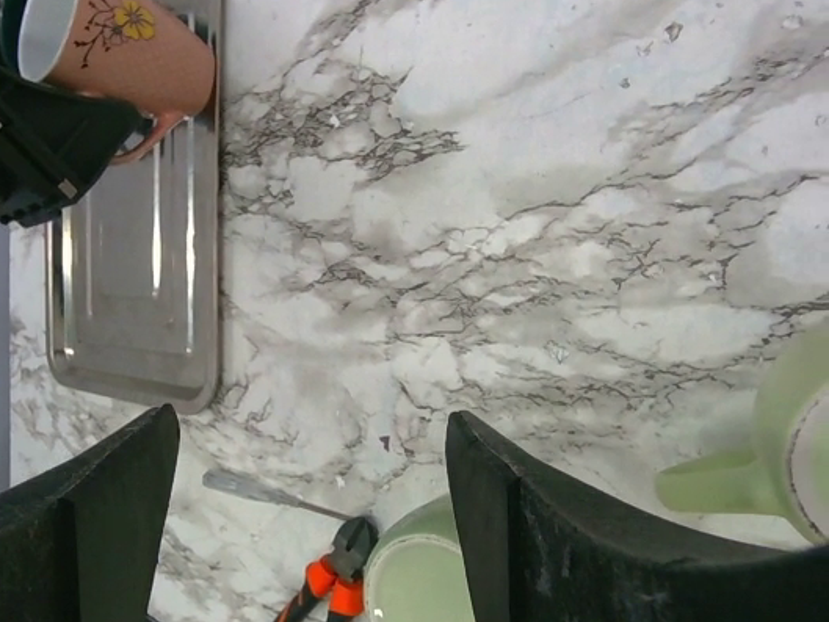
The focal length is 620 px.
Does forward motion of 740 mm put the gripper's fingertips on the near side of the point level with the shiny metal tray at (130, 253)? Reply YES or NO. NO
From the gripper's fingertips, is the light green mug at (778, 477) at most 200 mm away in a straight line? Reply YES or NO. YES
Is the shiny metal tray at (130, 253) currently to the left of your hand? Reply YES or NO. YES
